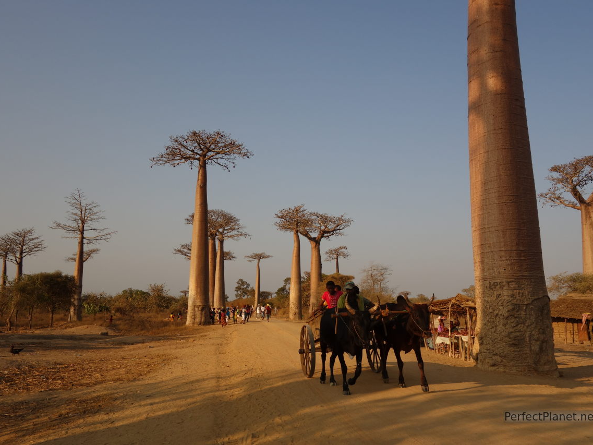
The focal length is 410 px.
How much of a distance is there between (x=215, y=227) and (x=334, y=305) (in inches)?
1335

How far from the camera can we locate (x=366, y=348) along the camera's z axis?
714 centimetres

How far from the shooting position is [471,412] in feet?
16.4

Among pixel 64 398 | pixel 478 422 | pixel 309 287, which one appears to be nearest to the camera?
pixel 478 422

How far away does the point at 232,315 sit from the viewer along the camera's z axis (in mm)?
34444

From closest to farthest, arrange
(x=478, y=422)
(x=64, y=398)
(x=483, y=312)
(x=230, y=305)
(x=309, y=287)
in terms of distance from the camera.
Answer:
(x=478, y=422) < (x=64, y=398) < (x=483, y=312) < (x=309, y=287) < (x=230, y=305)

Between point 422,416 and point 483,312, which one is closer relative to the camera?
point 422,416

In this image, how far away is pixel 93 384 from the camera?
26.4 feet

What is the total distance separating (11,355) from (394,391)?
10.2m

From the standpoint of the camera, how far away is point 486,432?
4367mm

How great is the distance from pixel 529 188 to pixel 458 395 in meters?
4.87

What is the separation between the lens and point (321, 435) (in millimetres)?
4526

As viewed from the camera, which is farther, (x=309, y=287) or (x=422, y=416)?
(x=309, y=287)

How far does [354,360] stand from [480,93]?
6.69 metres

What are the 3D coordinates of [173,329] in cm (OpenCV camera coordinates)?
(-664, 578, 2235)

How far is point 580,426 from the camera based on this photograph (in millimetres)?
4529

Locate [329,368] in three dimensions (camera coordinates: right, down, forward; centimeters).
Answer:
(71, 313, 890)

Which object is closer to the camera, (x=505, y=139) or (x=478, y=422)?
(x=478, y=422)

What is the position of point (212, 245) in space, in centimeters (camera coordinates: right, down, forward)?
(-820, 229, 4017)

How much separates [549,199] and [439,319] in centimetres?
1824

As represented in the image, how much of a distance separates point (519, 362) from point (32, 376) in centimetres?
973

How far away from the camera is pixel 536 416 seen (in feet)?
16.0

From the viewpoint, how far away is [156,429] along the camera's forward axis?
16.7 ft
